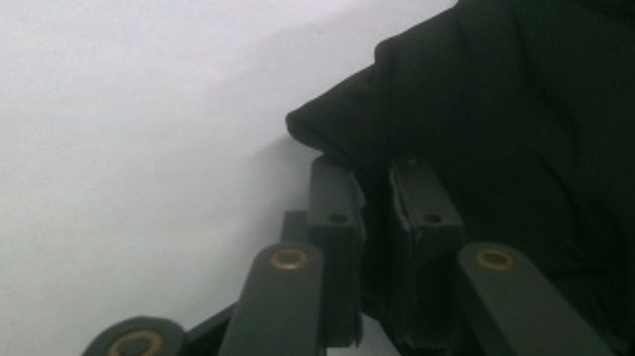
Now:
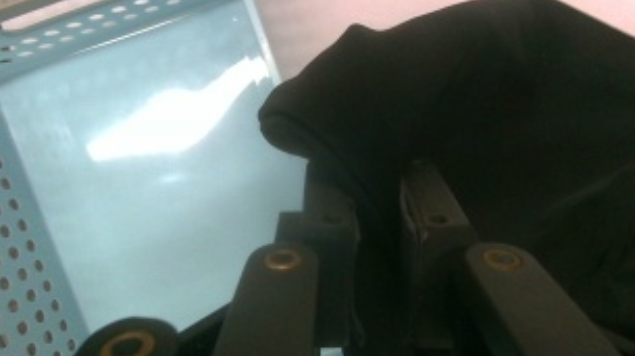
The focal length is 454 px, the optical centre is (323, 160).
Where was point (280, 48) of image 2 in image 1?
out of view
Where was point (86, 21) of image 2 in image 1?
out of view
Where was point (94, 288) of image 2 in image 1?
out of view
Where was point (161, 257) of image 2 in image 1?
out of view
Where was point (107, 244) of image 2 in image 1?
out of view
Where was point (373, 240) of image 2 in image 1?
moved
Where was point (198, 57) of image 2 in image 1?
out of view
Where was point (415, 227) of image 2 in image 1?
on the gripper
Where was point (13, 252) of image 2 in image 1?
out of view
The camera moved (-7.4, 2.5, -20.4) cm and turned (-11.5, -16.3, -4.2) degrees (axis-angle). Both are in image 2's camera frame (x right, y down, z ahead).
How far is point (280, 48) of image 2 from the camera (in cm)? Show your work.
Same point in image 1: out of view, so can't triangulate
Depth by eye ≈ 31.3 cm
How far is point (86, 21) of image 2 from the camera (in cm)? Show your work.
Same point in image 1: out of view, so can't triangulate
Depth by eye ≈ 27.4 cm
